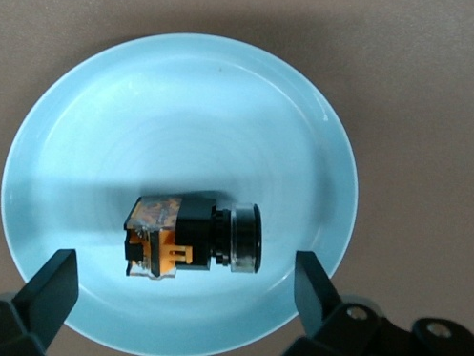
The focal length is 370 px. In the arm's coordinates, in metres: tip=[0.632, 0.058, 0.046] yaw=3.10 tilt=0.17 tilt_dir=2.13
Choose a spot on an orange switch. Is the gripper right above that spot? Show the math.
Orange switch: pixel (192, 239)
Where the gripper would land: (184, 254)
Gap right in the image ≈ 0.005 m
Gap up in the image ≈ 0.008 m
Image right, in the arm's axes = (cos(yaw), sin(yaw)) = (cos(3.10), sin(3.10)) = (-0.999, 0.042)
Image up, in the arm's axes = (-sin(yaw), cos(yaw)) = (-0.042, -0.999)
Move = gap right * image right + gap up * image up = 0.005 * (-0.999, 0.042) + 0.008 * (-0.042, -0.999) = (-0.005, -0.008) m
Goal = tip + move = (0.632, 0.058) + (-0.005, -0.008) = (0.627, 0.050) m
Distance to move = sqrt((-0.005)^2 + (-0.008)^2) = 0.009 m
Lined up (within 0.02 m)? 0.009 < 0.02, so yes
